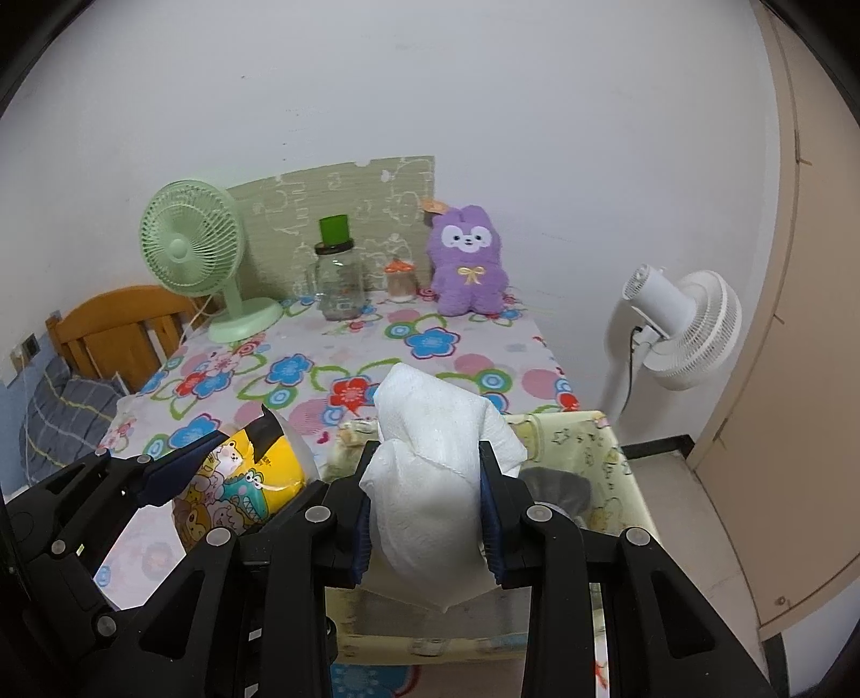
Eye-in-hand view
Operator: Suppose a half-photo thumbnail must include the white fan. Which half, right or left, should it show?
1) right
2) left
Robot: 1
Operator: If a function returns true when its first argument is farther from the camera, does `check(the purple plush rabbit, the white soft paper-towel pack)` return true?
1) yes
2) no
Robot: 1
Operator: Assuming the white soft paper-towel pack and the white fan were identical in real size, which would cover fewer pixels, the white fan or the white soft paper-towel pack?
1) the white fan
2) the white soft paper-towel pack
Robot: 1
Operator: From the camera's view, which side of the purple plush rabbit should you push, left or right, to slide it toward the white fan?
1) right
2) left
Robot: 2
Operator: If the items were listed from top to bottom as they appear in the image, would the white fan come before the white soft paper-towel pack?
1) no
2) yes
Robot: 2
